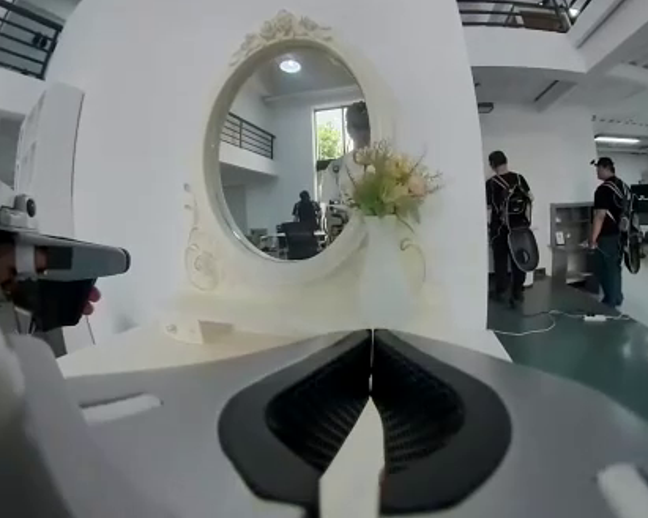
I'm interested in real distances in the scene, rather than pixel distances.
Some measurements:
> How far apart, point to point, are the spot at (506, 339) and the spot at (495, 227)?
roughly 1.53 meters
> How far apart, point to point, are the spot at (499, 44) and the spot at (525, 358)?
roughly 3.11 meters
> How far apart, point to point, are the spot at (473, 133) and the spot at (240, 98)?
roughly 0.68 meters
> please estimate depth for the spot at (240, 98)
roughly 0.64 meters
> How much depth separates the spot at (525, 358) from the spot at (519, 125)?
roughly 0.91 meters
